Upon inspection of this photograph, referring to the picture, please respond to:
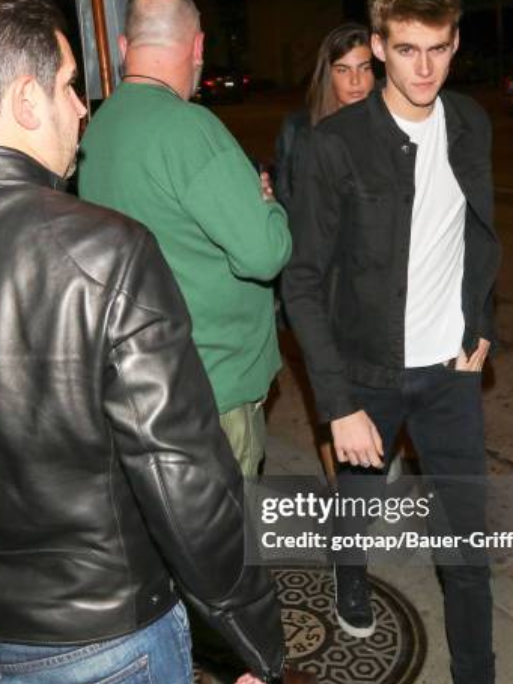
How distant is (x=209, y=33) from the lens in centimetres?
4848

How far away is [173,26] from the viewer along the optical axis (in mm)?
2862

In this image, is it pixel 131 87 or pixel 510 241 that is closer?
pixel 131 87

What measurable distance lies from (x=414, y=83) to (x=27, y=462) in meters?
1.86

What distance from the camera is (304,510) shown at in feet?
15.3

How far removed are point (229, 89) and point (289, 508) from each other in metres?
30.7

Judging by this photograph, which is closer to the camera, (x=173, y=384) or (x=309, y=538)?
(x=173, y=384)

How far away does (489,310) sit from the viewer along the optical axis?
3.19 m

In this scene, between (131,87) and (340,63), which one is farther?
(340,63)

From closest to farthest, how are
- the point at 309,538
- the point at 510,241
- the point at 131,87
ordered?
the point at 131,87
the point at 309,538
the point at 510,241

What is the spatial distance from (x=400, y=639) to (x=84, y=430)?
7.82ft

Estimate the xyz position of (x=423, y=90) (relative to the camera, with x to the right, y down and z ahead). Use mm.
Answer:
(540, -811, 2897)

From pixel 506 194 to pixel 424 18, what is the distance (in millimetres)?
9559

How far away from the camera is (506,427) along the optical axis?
549cm

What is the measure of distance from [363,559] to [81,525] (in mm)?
2019

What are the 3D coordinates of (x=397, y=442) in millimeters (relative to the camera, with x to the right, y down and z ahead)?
(765, 546, 4803)

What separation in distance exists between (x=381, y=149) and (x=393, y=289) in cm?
47

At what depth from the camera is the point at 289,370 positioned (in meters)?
6.75

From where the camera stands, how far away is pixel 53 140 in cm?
175

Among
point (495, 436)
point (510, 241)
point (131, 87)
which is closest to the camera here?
point (131, 87)

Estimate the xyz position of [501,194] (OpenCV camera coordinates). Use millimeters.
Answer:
(3286, -1974, 11951)

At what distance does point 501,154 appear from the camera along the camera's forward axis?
15.7 meters

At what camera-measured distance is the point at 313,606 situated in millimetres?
3859
